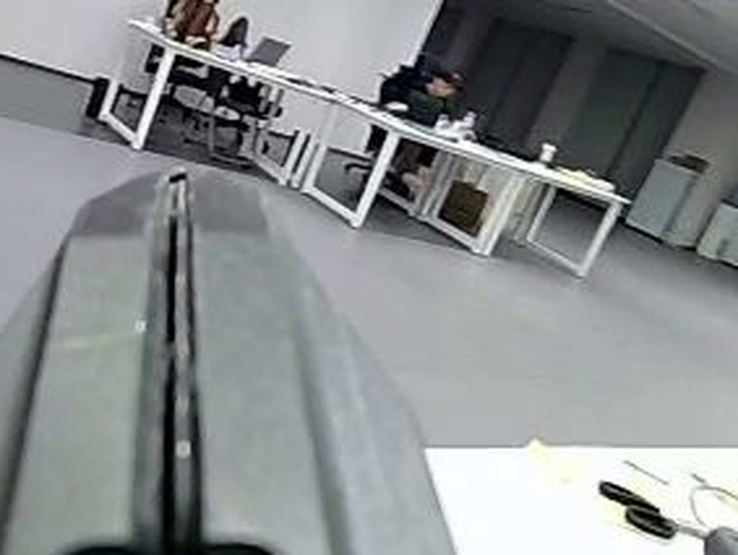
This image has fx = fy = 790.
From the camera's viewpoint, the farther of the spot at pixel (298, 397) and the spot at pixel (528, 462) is the spot at pixel (528, 462).
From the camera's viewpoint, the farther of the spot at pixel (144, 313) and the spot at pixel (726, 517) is the spot at pixel (726, 517).
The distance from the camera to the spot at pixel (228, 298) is 6.7 cm.
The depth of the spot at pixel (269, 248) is 7.3 cm.
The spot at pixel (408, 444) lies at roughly 6.5 cm from the camera.
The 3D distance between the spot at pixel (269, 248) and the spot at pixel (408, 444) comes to 2.1 cm.
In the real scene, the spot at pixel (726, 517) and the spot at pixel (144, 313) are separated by 93.5 cm, point to point.
